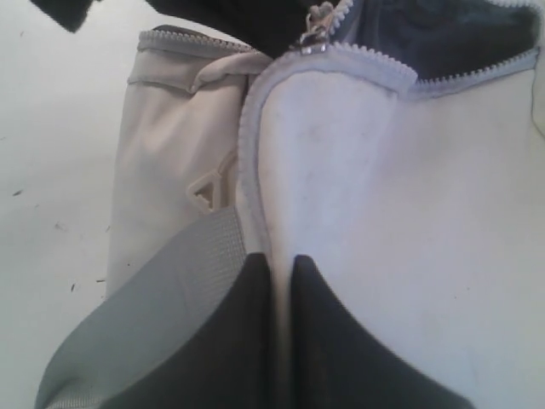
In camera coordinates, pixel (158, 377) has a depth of 6.4 cm.
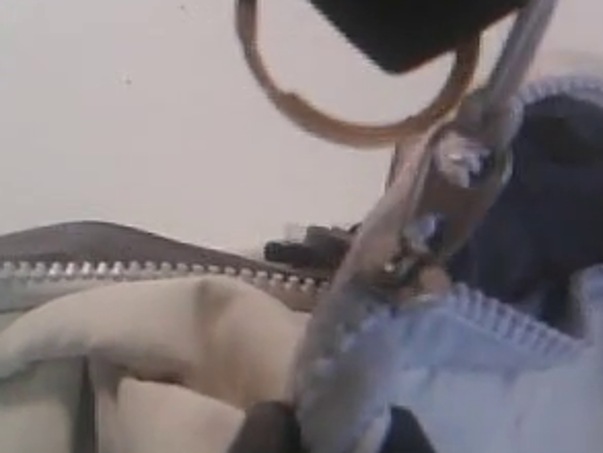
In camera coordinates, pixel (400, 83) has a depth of 44.6 cm.
